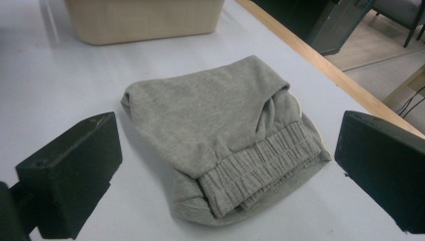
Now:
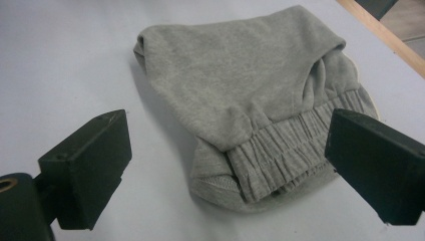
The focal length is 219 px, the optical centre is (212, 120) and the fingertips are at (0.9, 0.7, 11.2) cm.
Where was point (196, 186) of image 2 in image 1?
[176, 208]
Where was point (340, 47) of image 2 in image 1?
[286, 88]
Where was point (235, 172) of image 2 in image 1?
[206, 194]
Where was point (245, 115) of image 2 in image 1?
[210, 149]
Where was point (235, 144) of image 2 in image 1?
[203, 172]
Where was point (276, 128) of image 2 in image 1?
[235, 156]
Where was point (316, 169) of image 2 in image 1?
[270, 186]
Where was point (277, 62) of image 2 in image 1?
[238, 103]
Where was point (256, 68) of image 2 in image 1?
[221, 109]
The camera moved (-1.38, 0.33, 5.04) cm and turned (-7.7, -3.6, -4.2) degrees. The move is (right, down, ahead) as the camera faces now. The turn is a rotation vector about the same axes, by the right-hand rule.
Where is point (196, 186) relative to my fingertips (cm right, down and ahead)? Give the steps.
Same point in image 1: (176, 208)
Lens distortion: small
Corrected for the turn = (176, 208) rotated by (7.7, 3.6, 4.2) degrees = (186, 173)
Parallax in y = 173 − 186 = -13 px
Pixels from centre = 173 − 120 = 53 px
Depth = (focal length × move down − pixels from centre × move ahead) / parallax = (219 × 0.33 − 53 × 5.04) / (-13) = (72.27 − 267.12) / (-13) = -194.85 / (-13) = 15.0 cm
Right of the camera = (x − centre x) × depth / focal length = (196 − 212) × 15.0 / 219 = -1.1 cm
Down from the camera = (y − centre y) × depth / focal length = (186 − 120) × 15.0 / 219 = 4.5 cm
Offset = (right, down, depth) − fingertips = (-1.1, 4.5, 15.0) − (0.9, 0.7, 11.2) = (-2.0, 3.8, 3.8) cm
Would closing now pinch that exact spot? no
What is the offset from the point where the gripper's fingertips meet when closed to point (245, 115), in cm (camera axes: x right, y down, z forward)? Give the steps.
Same point in image 1: (210, 149)
Lens distortion: small
Corrected for the turn = (210, 149) rotated by (7.7, 3.6, 4.2) degrees = (223, 120)
Parallax in x = 223 − 245 = -22 px
Pixels from centre = 223 − 212 = 11 px
Depth = (focal length × move right − pixels from centre × move ahead) / parallax = (219 × (-1.38) − 11 × 5.04) / (-22) = (-302.22 − 55.44) / (-22) = -357.66 / (-22) = 16.3 cm
Right of the camera = (x − centre x) × depth / focal length = (245 − 212) × 16.3 / 219 = 2.5 cm
Down from the camera = (y − centre y) × depth / focal length = (115 − 120) × 16.3 / 219 = -0.4 cm
Offset = (right, down, depth) − fingertips = (2.5, -0.4, 16.3) − (0.9, 0.7, 11.2) = (1.6, -1.1, 5.1) cm
Would closing now pinch that exact spot? no
